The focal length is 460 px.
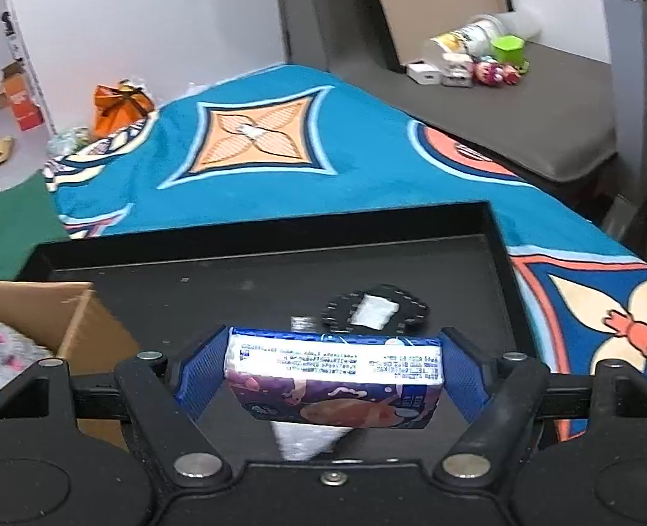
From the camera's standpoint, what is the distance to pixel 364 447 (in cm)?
24.0

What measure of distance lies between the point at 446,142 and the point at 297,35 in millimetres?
1263

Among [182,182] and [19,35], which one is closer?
[182,182]

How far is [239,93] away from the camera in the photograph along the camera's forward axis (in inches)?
22.78

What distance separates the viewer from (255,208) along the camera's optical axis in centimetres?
40.7

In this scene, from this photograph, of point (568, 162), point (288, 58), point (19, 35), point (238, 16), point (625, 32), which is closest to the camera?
point (625, 32)

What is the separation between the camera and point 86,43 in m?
1.204

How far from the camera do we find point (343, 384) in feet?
0.398

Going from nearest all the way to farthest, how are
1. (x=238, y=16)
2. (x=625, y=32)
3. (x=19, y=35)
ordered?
(x=625, y=32) < (x=19, y=35) < (x=238, y=16)

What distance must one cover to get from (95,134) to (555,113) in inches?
48.69

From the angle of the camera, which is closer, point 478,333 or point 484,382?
point 484,382

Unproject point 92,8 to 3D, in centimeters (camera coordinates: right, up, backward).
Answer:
(-73.5, 77.9, -114.1)

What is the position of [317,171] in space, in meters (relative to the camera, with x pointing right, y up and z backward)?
(-0.006, 0.087, -0.431)

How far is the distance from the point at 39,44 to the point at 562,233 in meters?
1.518

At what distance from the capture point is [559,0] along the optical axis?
2.151 ft

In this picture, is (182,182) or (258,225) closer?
(258,225)

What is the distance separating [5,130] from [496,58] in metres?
2.062

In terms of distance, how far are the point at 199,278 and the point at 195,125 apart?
26.5 cm

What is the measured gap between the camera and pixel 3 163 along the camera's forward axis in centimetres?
146.7

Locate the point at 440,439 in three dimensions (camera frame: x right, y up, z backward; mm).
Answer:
(64, -99, -237)

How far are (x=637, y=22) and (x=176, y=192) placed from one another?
0.448 meters

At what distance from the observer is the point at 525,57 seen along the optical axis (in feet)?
2.027

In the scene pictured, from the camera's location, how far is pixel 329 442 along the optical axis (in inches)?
8.99
